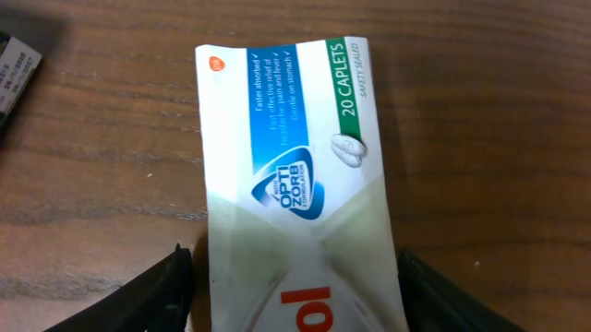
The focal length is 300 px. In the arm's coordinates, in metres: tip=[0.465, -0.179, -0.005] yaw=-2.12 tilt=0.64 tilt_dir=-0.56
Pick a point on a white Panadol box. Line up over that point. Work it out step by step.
White Panadol box: at (305, 272)
Where the gripper would land: (292, 274)
Offset right in the picture ≈ 0.003 m
Offset up in the picture ≈ 0.004 m
Picture right, in the arm's axes = (cos(yaw), sin(yaw)) = (cos(-2.12), sin(-2.12)) = (-0.522, -0.853)
Picture up, in the arm's axes = (-sin(yaw), cos(yaw)) = (0.853, -0.522)
Move = offset right × picture right + offset up × picture up = 0.003 × (-0.522, -0.853) + 0.004 × (0.853, -0.522) = (0.002, -0.005) m
New position = tip + move = (0.465, -0.179) + (0.002, -0.005) = (0.467, -0.184) m
Length of the move = √(0.002² + (-0.005)²) = 0.005 m
Lined up to begin with (within 0.02 m)? 0.005 < 0.02, so yes
